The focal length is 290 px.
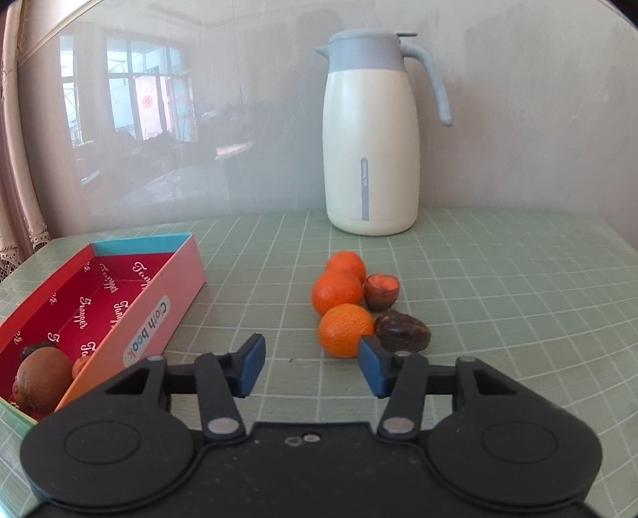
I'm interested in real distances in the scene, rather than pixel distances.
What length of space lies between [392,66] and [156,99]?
1.299 feet

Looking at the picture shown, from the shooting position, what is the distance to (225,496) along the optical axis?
0.121 ft

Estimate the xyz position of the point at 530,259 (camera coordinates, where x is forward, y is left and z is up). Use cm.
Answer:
(28.8, -26.4, 1.4)

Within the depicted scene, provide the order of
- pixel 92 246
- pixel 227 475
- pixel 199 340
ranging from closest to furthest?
pixel 227 475 < pixel 199 340 < pixel 92 246

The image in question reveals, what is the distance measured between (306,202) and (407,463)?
18.10 inches

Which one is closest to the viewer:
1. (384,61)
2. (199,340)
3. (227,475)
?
(227,475)

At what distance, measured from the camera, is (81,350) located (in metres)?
0.21

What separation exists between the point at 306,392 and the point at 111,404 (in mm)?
143

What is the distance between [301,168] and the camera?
1.487 ft

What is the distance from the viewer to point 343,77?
28.8cm

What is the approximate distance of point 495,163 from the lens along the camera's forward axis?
15.89 inches

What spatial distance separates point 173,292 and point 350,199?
0.23 metres

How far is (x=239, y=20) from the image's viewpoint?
332mm

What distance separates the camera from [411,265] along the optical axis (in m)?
0.30

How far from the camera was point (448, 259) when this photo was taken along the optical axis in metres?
0.30

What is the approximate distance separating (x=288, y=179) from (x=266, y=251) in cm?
16.6

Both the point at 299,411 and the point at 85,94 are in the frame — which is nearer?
the point at 299,411

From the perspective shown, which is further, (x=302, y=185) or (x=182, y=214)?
(x=182, y=214)

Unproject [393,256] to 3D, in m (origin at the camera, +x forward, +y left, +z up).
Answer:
(0.322, -0.090, 0.017)

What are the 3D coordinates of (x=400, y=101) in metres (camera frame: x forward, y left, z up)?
(0.289, -0.101, 0.194)

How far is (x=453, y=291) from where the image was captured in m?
0.26

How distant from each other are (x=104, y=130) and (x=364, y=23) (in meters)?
0.51
